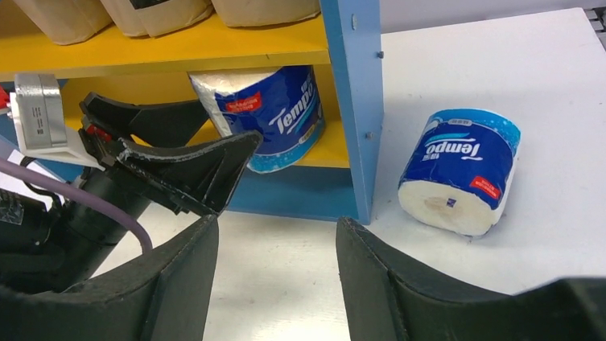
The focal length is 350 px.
Input: Looking at the image, are the gripper's fingertips to the left or to the right of the tan-wrapped roll at pixel 66,11?
Output: right
Input: Using the blue-and-white paper towel roll at pixel 455,183 as the anchor, say whether the tan-wrapped roll at pixel 66,11 is right or left of it in the image.
Output: left
Input: Down or up in the picture: which way must the blue-and-white paper towel roll at pixel 455,183 go to end up at the tan-wrapped roll at pixel 66,11?
Output: up
